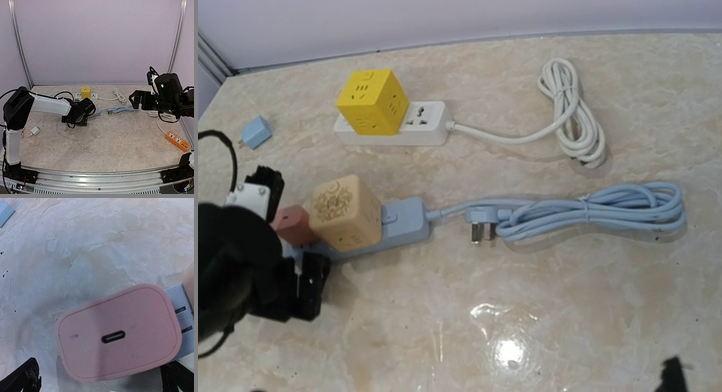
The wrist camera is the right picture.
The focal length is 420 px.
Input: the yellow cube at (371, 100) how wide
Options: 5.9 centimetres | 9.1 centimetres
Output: 9.1 centimetres
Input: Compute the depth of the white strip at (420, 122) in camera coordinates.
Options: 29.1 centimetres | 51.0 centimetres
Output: 51.0 centimetres
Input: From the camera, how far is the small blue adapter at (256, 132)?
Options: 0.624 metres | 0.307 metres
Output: 0.624 metres
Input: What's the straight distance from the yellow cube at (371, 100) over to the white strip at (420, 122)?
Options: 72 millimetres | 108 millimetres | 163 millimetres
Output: 72 millimetres
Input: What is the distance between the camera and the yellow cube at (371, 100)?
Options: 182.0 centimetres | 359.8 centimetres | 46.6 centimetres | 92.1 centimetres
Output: 46.6 centimetres
